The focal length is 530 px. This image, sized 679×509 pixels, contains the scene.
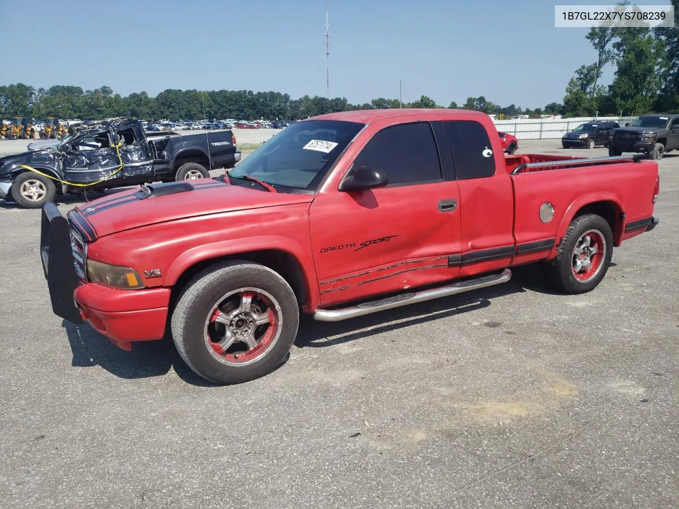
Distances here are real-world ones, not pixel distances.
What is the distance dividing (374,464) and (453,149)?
8.77 feet

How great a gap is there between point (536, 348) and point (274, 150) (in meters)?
2.72

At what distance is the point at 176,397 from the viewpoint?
3449mm

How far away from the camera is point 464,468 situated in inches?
106

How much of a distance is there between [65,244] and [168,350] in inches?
45.2

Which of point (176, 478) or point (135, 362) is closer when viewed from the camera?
point (176, 478)

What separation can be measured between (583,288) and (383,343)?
2395 mm

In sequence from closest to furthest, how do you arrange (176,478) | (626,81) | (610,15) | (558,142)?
1. (176,478)
2. (558,142)
3. (626,81)
4. (610,15)

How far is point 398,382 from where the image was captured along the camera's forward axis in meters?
3.59

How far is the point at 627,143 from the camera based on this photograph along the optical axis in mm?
20672

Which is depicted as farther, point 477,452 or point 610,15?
point 610,15

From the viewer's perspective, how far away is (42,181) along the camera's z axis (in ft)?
37.6

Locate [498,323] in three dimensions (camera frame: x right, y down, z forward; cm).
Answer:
(139, 60, 461)

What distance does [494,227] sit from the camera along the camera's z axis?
4543mm

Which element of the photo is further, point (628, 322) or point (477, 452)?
point (628, 322)

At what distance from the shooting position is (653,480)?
2605 millimetres

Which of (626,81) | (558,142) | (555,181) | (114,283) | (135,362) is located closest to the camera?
(114,283)

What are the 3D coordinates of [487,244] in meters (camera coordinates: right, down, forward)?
(1.26, -0.09, 4.52)

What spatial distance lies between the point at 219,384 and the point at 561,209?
3402 millimetres

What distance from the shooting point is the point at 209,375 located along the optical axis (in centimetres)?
346

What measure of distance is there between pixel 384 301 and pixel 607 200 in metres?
2.72

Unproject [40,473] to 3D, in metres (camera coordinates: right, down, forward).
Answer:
(-1.53, 1.12, 2.71)

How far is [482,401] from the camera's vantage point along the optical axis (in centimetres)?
334
